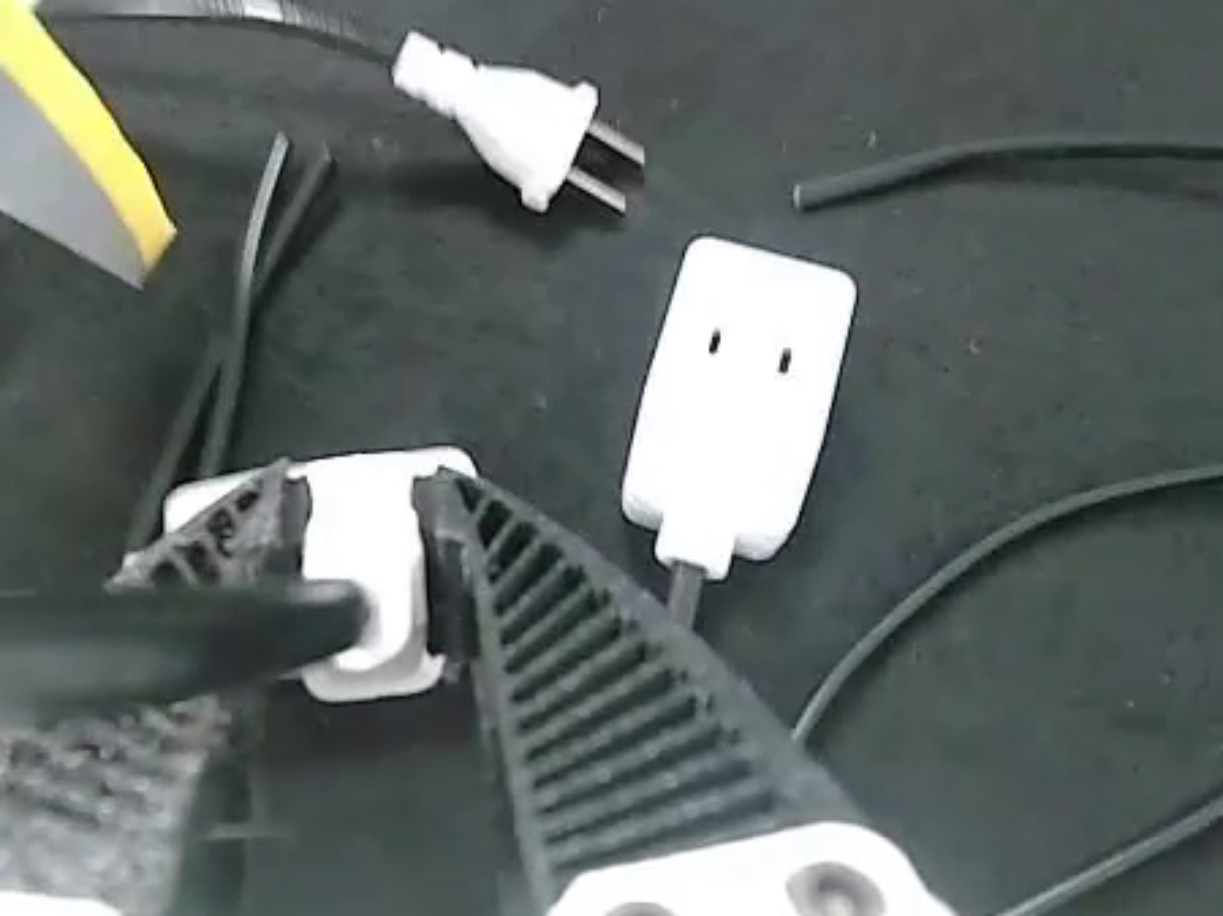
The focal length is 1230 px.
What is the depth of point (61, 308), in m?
0.233
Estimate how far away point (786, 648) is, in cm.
19.9
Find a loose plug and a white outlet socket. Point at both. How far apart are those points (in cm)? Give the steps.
Loose plug: pixel (512, 120), depth ≈ 23.5 cm
White outlet socket: pixel (743, 390), depth ≈ 20.1 cm
Gap across the image ≈ 6.2 cm
Depth gap = 23.5 − 20.1 = 3.4 cm
Distance = √(gap across the image² + depth gap²) = √(6.2² + 3.4²) = 7.1 cm
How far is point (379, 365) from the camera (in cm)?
22.6
